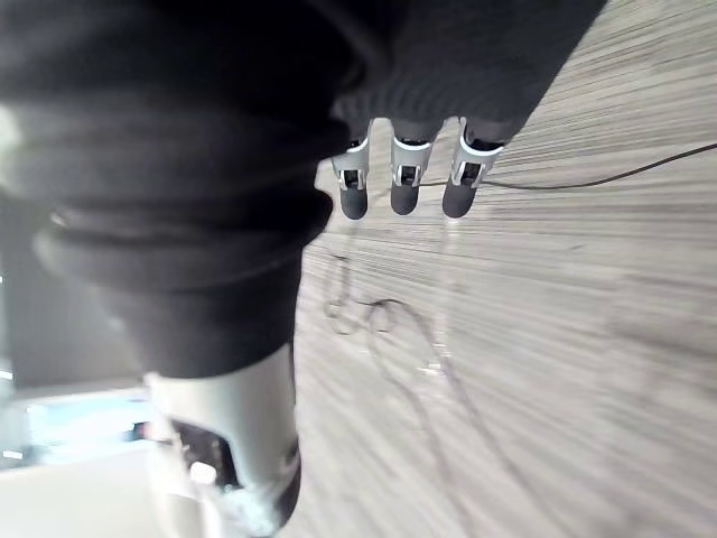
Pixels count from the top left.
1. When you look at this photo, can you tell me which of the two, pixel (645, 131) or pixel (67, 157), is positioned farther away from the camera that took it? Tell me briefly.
Pixel (645, 131) is deeper.
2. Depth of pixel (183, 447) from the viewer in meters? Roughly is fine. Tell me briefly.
The depth is 0.07m.
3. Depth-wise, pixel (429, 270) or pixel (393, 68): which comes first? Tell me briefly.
The nearer one is pixel (393, 68).
